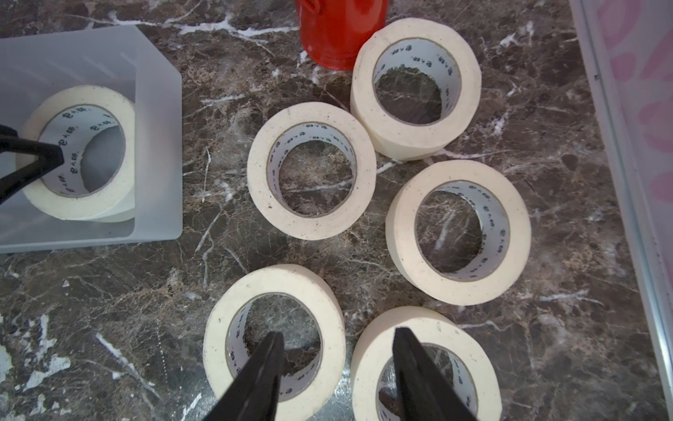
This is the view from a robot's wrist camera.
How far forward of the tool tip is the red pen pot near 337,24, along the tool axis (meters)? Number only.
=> 0.182
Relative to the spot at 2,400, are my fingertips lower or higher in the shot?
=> higher
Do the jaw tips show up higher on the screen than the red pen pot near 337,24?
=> no
